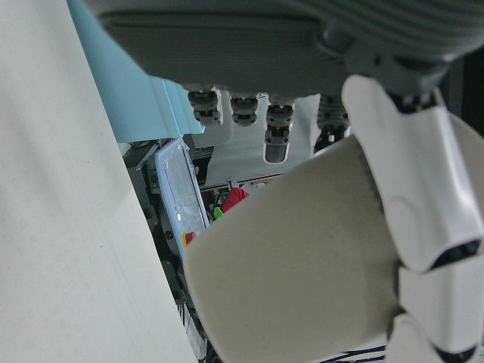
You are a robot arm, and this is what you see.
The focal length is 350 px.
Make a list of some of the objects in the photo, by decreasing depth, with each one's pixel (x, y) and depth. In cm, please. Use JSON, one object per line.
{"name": "clear plastic container", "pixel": [180, 192], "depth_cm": 70.5}
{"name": "light blue box", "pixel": [138, 106], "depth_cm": 49.4}

